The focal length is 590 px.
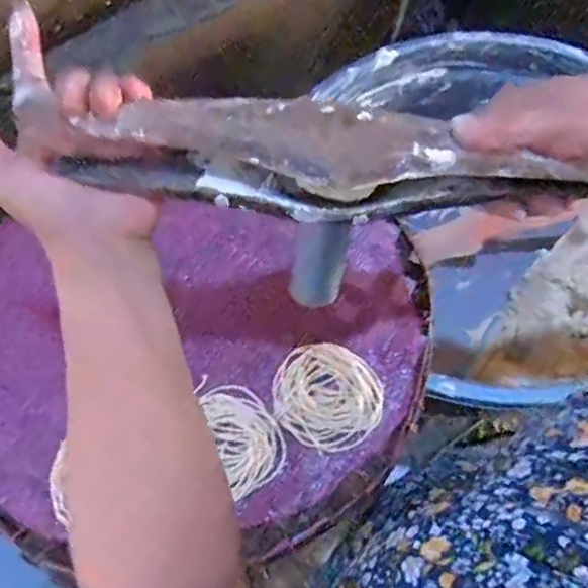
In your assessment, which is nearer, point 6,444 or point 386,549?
point 386,549

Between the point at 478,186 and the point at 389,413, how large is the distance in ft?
0.555

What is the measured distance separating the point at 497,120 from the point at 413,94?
392mm

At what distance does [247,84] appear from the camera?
3.054 feet

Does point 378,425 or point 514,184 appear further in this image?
point 378,425

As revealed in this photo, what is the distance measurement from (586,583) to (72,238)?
285 millimetres

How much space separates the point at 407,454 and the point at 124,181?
42.8 cm

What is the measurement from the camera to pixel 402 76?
2.170 ft

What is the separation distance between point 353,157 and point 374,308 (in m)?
0.178

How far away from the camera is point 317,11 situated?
0.888 metres

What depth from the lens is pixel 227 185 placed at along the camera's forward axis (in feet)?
1.048

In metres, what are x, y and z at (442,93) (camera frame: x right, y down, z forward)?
(0.171, -0.232, 0.684)

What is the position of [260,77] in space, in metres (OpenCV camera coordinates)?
(-0.053, -0.340, 0.930)

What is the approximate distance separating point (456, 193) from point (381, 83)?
0.372 metres

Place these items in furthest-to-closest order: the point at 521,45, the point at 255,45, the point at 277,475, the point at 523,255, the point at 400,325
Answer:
the point at 255,45, the point at 523,255, the point at 521,45, the point at 400,325, the point at 277,475

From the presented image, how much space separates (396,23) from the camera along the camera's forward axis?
0.897 meters

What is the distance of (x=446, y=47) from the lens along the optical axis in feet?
2.137

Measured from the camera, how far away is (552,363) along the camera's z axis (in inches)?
22.84

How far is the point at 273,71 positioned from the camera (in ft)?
3.047

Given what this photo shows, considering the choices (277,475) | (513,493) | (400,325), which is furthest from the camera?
(400,325)

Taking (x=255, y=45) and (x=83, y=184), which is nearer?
(x=83, y=184)

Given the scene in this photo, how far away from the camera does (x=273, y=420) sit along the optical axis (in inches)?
16.49

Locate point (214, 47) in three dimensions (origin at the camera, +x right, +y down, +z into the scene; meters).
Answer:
(-0.119, -0.370, 0.891)
